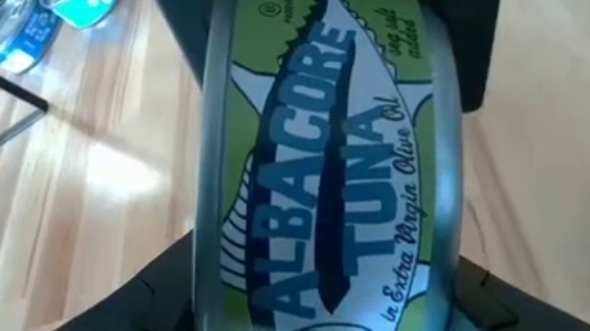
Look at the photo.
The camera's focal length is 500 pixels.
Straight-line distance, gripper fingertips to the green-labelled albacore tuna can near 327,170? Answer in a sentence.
The green-labelled albacore tuna can near 327,170 is 4.9 centimeters away.

